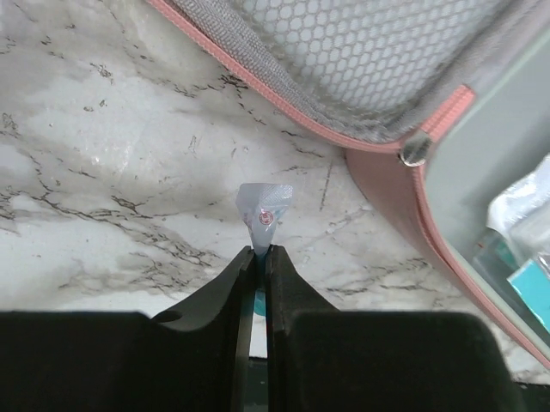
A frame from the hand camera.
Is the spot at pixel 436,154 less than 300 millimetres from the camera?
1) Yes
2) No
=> 1) Yes
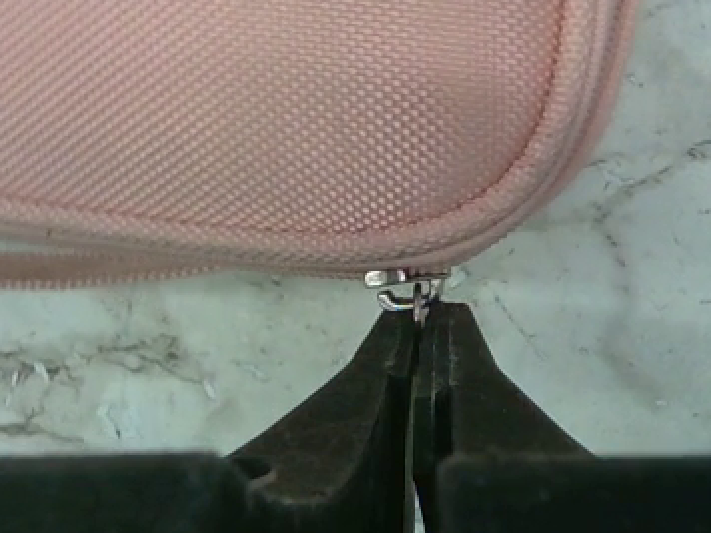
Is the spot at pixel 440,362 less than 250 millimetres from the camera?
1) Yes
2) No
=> 1) Yes
